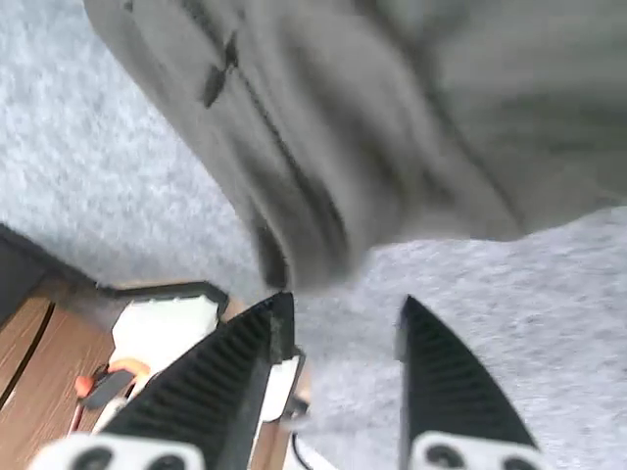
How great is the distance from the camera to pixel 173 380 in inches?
3.67

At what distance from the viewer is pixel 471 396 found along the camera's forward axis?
88mm

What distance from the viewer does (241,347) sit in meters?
0.109

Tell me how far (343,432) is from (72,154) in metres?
0.236

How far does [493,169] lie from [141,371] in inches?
8.59

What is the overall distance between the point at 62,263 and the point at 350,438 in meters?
0.211

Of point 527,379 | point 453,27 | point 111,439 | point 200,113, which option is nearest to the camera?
point 111,439

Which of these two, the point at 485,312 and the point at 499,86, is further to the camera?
the point at 485,312

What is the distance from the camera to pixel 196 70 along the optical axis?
13.7 centimetres

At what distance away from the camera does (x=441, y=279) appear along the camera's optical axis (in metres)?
0.188

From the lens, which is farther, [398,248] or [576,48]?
[398,248]

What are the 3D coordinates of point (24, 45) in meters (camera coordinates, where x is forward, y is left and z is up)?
(0.148, 0.101, 0.064)

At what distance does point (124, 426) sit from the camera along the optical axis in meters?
0.080

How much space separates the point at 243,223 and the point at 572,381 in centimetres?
18.0

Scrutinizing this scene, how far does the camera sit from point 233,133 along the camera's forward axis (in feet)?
0.495

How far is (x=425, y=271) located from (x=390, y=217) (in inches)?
1.77

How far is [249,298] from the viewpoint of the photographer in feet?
0.725

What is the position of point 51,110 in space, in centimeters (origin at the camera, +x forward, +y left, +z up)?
(16.5, 10.1, 4.7)

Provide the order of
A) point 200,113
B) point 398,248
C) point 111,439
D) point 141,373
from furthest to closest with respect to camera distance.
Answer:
point 141,373
point 398,248
point 200,113
point 111,439

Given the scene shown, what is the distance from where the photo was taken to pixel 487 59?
0.117 m

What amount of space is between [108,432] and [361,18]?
4.34 inches

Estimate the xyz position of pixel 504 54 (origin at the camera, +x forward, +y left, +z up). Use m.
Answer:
(0.117, -0.048, 0.048)

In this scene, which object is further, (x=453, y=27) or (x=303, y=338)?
(x=303, y=338)
